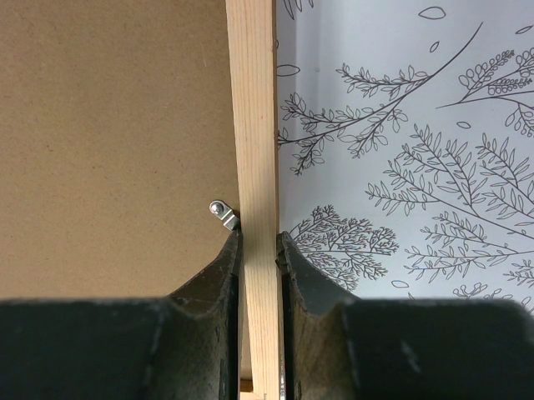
Operator: Say how far the tool tip is from the small metal clip at column 219, row 207. Measure in mm. Return JSON.
Robot: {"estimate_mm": 24}
Operator: Tell me the sideways distance I'd have to cover to line up with the brown backing board at column 118, row 149. Measure in mm. Return JSON. Positive means right.
Robot: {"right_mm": -63}
Operator: The brown backing board at column 118, row 149 — how far ahead of the fingertips along the approach axis? Measure in mm. Return JSON.
Robot: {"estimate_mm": 28}
